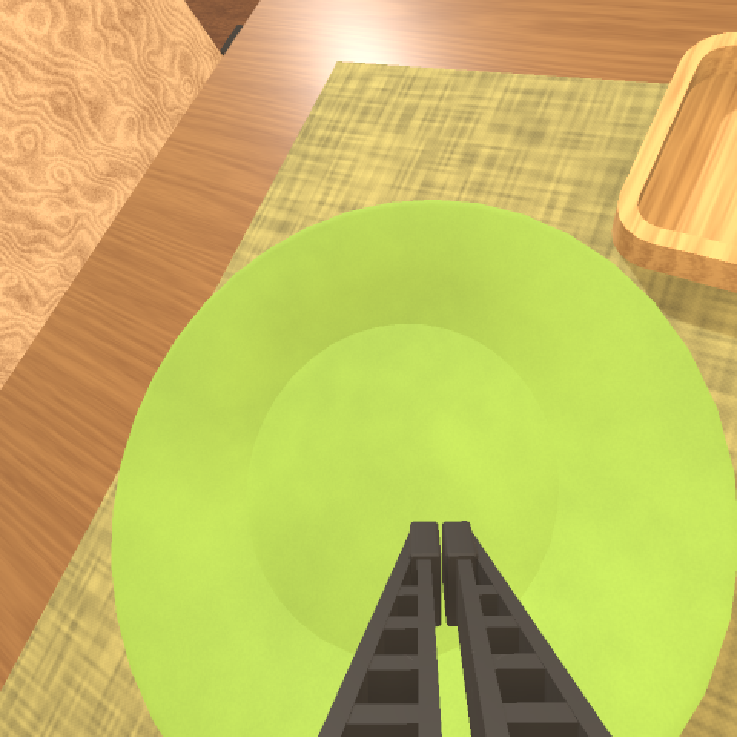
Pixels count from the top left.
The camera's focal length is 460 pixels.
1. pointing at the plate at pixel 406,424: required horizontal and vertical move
left 1.0 centimetres; up 1.4 centimetres
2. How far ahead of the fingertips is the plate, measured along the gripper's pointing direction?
6.9 centimetres
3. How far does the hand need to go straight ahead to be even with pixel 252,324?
9.6 centimetres
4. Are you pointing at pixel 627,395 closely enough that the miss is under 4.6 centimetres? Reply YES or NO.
NO
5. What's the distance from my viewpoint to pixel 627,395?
15.1 centimetres
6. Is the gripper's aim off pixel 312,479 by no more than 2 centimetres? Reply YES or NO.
NO
